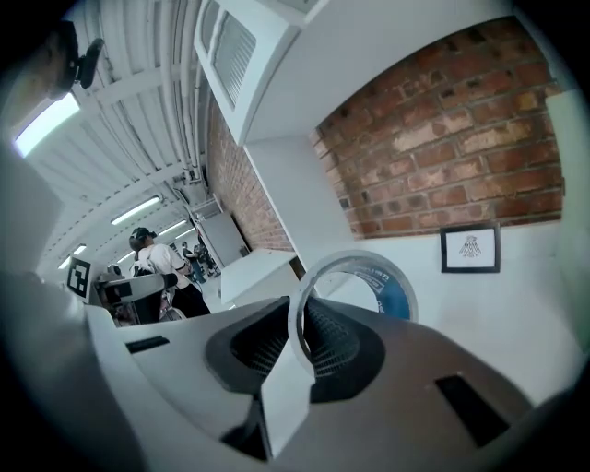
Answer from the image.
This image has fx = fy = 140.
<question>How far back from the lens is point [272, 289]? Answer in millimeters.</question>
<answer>912 millimeters</answer>
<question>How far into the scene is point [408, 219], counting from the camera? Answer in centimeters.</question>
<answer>39.0 centimeters</answer>
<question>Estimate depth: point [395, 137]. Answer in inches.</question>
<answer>12.1 inches</answer>
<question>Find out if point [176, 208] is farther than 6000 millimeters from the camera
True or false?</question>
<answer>False</answer>
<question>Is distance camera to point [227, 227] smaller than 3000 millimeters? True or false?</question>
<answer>True</answer>
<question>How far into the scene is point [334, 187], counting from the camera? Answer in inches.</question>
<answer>22.2 inches</answer>
